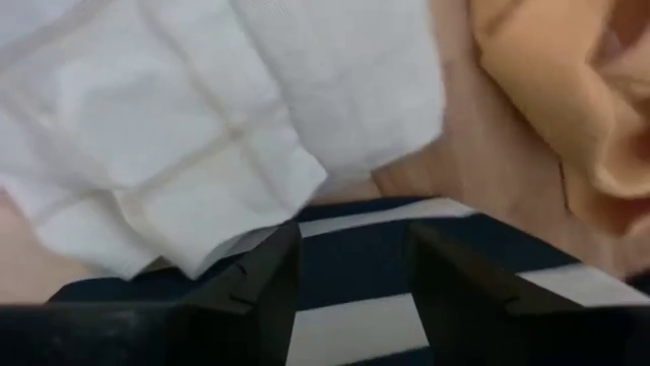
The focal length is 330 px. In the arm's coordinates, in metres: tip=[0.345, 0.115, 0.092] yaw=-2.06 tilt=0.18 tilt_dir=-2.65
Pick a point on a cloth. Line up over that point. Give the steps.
Cloth: pixel (114, 72)
Spot straight below the gripper: (317, 139)
Offset right in the picture ~ -0.098 m
Offset up in the picture ~ 0.042 m
Picture right, in the arm's axes = (cos(yaw), sin(yaw)) = (cos(-2.06), sin(-2.06)) = (-0.470, -0.883)
Picture up, in the arm's axes = (-sin(yaw), cos(yaw)) = (0.883, -0.470)
Move = offset right * picture right + offset up * picture up = -0.098 * (-0.470, -0.883) + 0.042 * (0.883, -0.470) = (0.083, 0.067) m
Target = tip + move = (0.345, 0.115) + (0.083, 0.067) = (0.428, 0.182) m
Distance to move = sqrt(0.083**2 + 0.067**2) = 0.107 m
Already lined up (within 0.02 m)? 0.107 >= 0.02, so no
